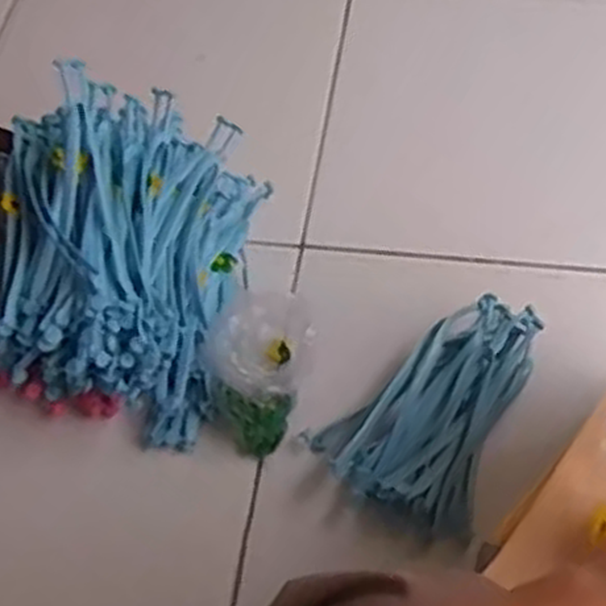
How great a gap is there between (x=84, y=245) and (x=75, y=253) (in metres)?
0.012

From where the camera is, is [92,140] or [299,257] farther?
[299,257]

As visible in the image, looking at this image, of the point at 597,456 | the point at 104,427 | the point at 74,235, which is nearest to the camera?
the point at 597,456

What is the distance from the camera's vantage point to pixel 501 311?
777mm

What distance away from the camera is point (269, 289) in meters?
0.830

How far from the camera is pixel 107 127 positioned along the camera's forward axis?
742 millimetres

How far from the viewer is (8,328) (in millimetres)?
719

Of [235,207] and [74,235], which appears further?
[235,207]

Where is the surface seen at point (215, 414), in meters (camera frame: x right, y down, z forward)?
(-0.074, 0.094, 0.780)

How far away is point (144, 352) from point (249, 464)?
0.450 feet

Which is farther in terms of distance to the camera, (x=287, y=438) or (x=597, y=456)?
(x=287, y=438)

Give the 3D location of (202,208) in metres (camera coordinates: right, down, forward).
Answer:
(-0.085, -0.080, 0.786)

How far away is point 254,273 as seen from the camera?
83.3 centimetres

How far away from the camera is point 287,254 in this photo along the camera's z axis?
2.830ft

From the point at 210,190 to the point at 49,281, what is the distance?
15.4 centimetres

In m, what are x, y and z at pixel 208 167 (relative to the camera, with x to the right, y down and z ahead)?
(-0.080, -0.115, 0.790)

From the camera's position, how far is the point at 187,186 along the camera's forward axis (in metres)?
0.778

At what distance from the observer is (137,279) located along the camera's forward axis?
2.413 ft

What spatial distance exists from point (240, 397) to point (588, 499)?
346mm

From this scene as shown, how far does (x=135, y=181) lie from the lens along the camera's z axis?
2.464 feet

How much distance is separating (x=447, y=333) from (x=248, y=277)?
185 mm

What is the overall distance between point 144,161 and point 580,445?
43.2 centimetres

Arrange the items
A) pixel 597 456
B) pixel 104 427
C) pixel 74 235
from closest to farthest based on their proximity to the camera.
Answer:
1. pixel 597 456
2. pixel 74 235
3. pixel 104 427
